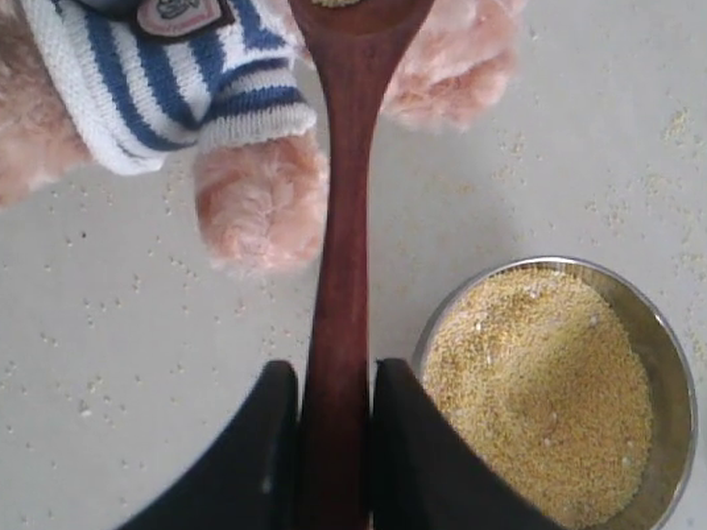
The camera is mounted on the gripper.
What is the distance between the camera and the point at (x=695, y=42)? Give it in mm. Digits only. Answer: 418
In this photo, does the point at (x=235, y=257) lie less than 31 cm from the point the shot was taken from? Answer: yes
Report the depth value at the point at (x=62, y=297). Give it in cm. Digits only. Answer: 32.2
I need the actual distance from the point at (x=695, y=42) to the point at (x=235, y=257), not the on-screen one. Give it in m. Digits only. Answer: 0.355
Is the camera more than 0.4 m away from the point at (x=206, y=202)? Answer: no
